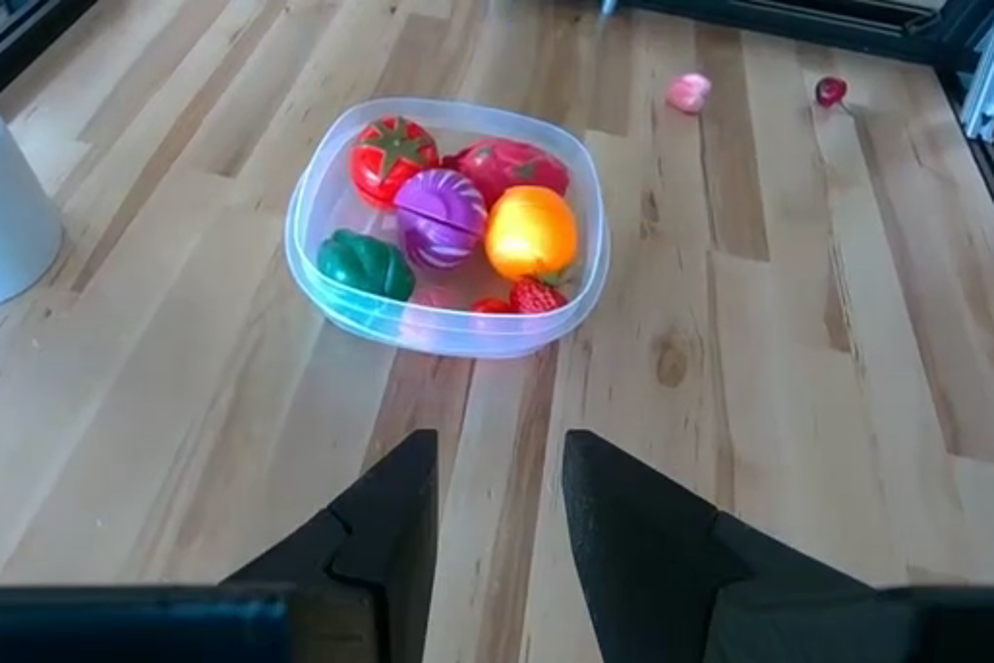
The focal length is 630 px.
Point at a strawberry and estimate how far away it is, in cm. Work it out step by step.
Location: (534, 298)
Edges: (511, 295), (561, 295)
Size in the image = 561 - 511 = 50 px
Real size: about 2.6 cm
Distance from the camera = focal length * real size / size in the image = 630 * 2.6 / 50 = 32.8 cm
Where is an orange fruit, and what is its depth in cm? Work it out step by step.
Location: (530, 232)
Edges: (530, 186), (530, 275)
Size in the image = 275 - 186 = 89 px
Real size: about 4.8 cm
Distance from the camera = focal length * real size / size in the image = 630 * 4.8 / 89 = 34.0 cm
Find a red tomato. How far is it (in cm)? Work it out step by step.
Location: (397, 147)
Edges: (356, 188), (421, 128)
Size in the image = sqrt((421 - 356)^2 + (188 - 128)^2) = 88 px
Real size: about 5.1 cm
Distance from the camera = focal length * real size / size in the image = 630 * 5.1 / 88 = 36.5 cm
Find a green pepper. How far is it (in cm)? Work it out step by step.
Location: (362, 261)
Edges: (320, 248), (415, 280)
Size in the image = sqrt((415 - 320)^2 + (280 - 248)^2) = 100 px
Real size: about 5.1 cm
Distance from the camera = focal length * real size / size in the image = 630 * 5.1 / 100 = 32.1 cm
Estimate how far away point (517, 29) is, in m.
0.528
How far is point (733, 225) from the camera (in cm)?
41.7
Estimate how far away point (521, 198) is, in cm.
33.4
